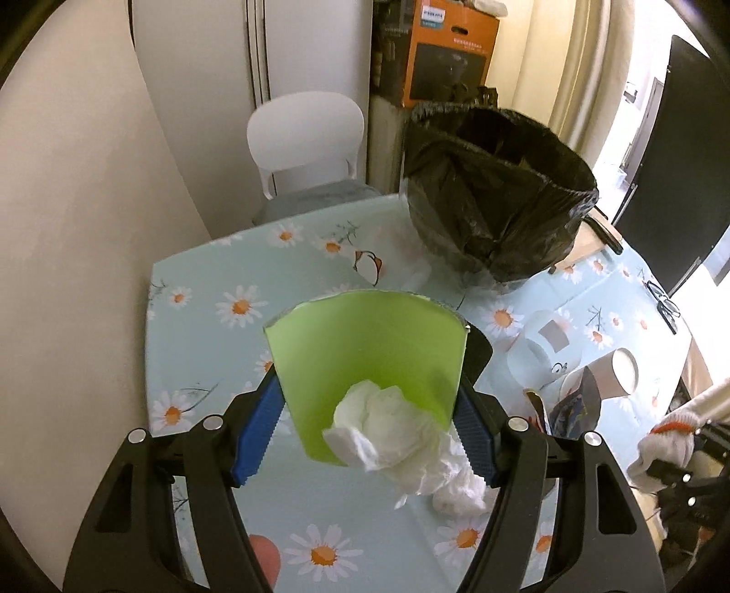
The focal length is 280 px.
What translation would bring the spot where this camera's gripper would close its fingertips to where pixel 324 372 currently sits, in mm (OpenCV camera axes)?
(-15, -5, -24)

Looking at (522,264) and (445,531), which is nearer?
(445,531)

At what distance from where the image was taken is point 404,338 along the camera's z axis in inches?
4.17

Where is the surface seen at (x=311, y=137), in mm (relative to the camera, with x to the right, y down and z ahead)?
(-183, -553, 849)

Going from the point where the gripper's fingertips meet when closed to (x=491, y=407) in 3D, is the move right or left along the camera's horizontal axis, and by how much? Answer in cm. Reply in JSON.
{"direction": "right", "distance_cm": 4.3}

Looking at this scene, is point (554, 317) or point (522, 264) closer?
point (522, 264)

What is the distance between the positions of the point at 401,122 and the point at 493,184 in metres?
1.083

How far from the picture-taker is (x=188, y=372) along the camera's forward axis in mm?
267

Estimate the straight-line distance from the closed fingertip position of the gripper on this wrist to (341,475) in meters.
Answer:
0.157

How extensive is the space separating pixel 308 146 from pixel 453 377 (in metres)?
0.977

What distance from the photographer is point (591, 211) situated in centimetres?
50.0

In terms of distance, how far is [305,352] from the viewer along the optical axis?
0.107m

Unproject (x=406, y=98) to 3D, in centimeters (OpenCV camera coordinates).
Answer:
(17.2, -80.1, 92.3)

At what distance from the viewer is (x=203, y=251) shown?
1.246 ft

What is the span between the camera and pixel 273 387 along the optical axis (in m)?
0.097

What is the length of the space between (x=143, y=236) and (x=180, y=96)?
84.0 cm

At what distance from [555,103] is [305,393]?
1.166m

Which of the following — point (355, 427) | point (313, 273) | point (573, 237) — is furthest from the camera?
point (313, 273)

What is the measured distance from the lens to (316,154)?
0.907m

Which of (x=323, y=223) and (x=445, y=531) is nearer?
(x=445, y=531)

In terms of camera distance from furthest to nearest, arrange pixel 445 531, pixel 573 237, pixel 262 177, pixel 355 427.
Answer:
pixel 262 177 > pixel 573 237 > pixel 445 531 > pixel 355 427

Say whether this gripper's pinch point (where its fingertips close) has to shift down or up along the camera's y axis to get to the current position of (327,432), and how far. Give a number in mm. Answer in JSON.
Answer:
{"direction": "down", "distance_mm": 18}

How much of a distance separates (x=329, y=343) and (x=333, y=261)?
10.86 inches

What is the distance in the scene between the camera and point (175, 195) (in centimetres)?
62.0

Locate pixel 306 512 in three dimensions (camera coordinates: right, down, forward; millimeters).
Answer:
(-52, 194, 195)

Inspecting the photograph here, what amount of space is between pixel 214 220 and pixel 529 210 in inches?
56.76

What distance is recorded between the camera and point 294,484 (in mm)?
210
